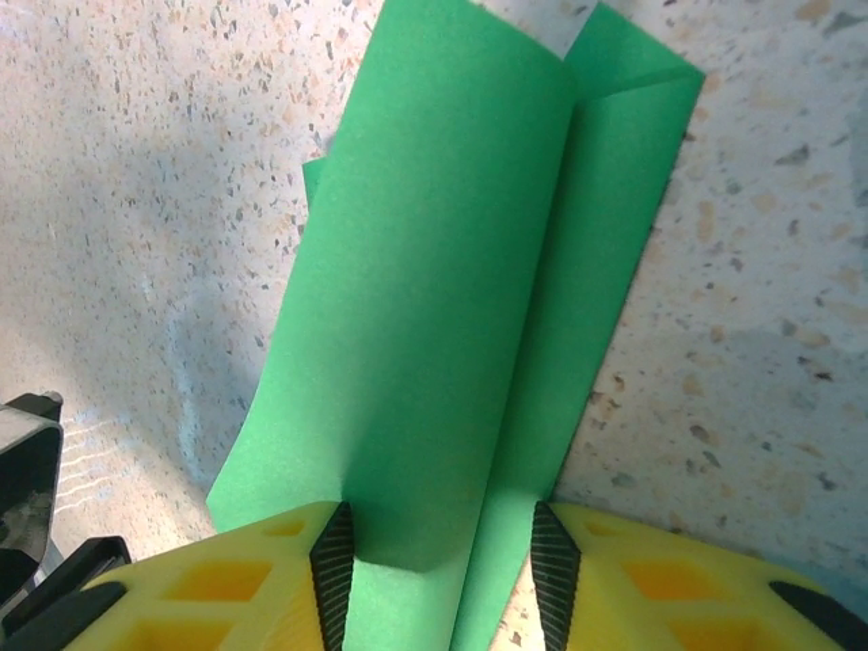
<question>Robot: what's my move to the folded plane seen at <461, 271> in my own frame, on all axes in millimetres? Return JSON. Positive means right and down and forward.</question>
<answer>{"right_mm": 2, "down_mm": -47, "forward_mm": 0}</answer>
